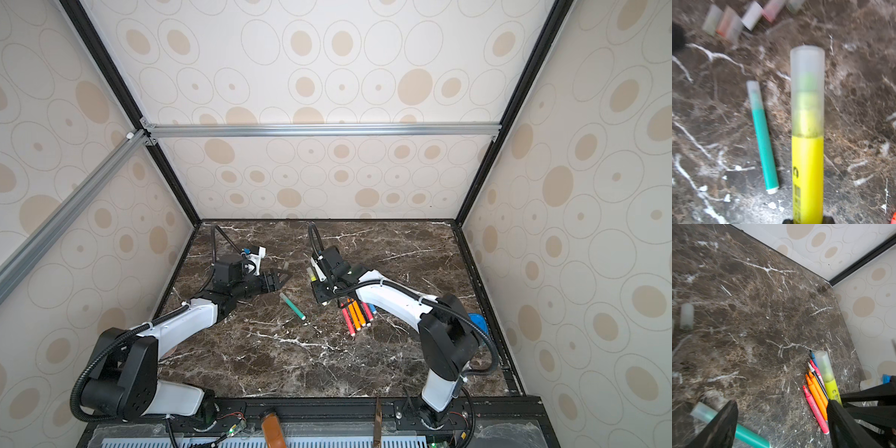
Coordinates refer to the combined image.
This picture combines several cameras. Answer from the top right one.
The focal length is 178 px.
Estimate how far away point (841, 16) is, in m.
0.223
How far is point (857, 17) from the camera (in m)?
0.219
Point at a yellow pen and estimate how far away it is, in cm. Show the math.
Pixel: (806, 168)
Edges: (791, 166), (823, 166)
Apparent size = 823 - 791 = 32 px
Real size ≈ 1.4 cm
Depth = focal length × real size / apparent size = 178 × 1.4 / 32 = 7.8 cm
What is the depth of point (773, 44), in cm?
24.1
